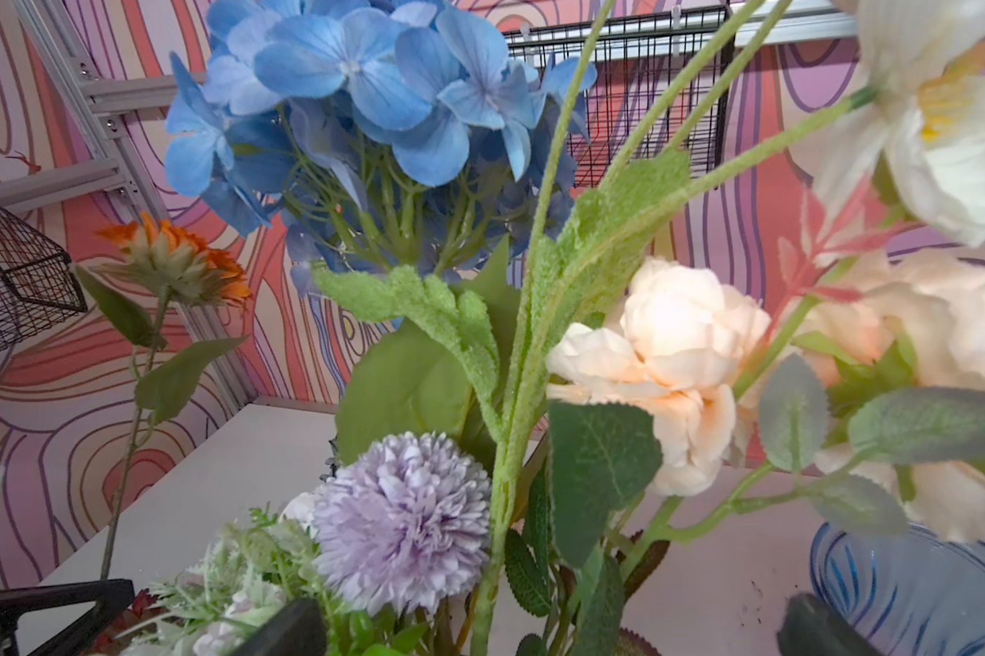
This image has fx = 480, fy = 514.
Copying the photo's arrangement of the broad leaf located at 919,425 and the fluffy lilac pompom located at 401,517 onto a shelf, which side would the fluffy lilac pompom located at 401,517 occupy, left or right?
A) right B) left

B) left

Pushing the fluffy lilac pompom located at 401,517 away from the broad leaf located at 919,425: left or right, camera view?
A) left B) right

A) left

